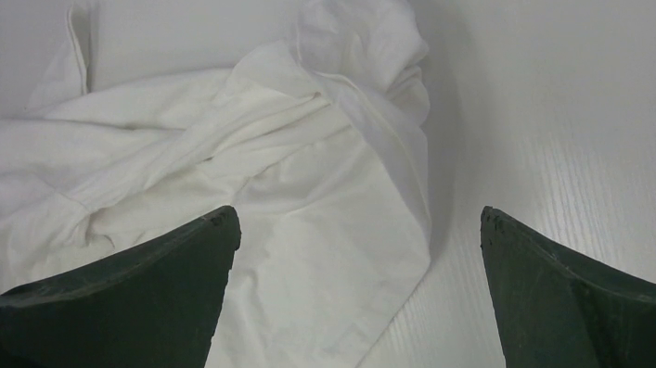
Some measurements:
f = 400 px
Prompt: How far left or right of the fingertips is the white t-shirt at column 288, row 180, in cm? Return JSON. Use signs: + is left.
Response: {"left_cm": 5.9}

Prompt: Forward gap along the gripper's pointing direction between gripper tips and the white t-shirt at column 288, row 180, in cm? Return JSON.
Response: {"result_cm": 11.1}

